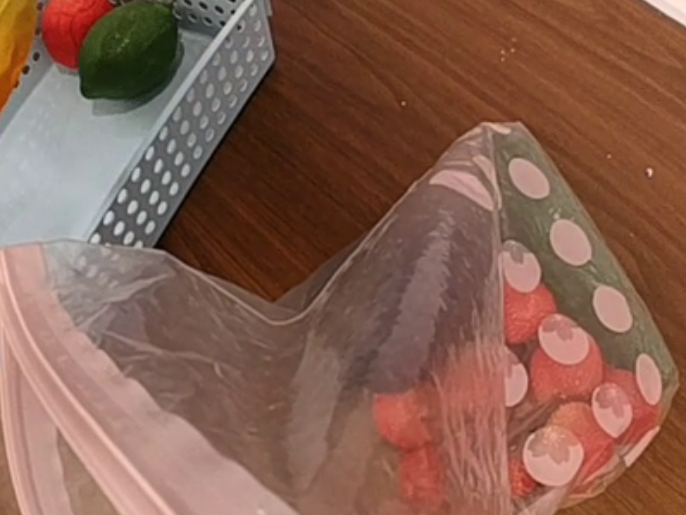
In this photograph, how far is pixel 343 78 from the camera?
0.415 meters

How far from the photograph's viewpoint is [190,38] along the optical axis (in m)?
0.438

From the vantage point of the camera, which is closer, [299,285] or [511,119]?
[299,285]

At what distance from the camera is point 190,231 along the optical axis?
1.241 ft

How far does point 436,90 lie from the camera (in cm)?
40.6

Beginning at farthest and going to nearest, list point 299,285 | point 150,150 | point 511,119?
point 511,119 → point 299,285 → point 150,150

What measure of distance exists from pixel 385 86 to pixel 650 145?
7.80 inches

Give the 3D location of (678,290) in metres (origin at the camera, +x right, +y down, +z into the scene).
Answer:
(0.220, 0.018, 0.341)

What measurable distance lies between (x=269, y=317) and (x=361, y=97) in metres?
0.172

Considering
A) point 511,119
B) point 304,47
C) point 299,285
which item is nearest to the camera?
point 299,285

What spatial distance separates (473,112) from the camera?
396 millimetres

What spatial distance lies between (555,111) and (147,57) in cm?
29.3

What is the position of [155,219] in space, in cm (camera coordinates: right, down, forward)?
(-11.9, -2.5, 36.0)

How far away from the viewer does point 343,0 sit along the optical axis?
0.445 metres

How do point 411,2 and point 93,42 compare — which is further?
point 411,2

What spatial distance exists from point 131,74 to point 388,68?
0.609ft

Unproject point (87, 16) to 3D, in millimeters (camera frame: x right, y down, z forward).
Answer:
(-193, -188, 393)

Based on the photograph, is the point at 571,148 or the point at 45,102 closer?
the point at 571,148

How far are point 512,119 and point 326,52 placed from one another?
0.146 meters

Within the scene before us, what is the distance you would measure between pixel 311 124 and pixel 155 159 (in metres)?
0.119

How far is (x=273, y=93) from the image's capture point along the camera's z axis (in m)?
0.414

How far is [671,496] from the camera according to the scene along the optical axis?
0.966 feet

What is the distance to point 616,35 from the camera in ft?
1.376
